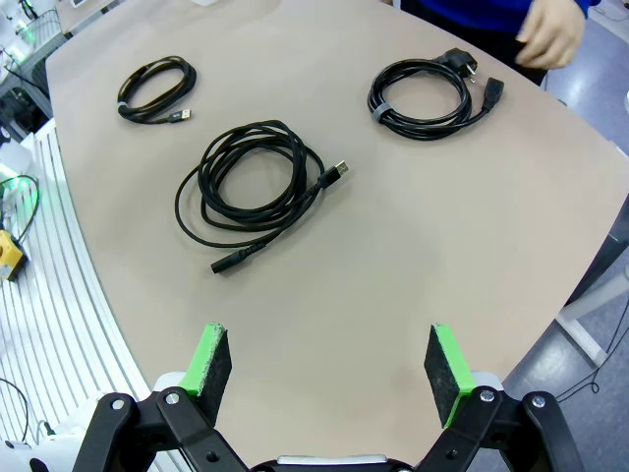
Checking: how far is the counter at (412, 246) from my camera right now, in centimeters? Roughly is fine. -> 33
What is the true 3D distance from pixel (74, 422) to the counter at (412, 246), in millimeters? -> 551
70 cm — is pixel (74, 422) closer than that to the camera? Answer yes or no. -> yes
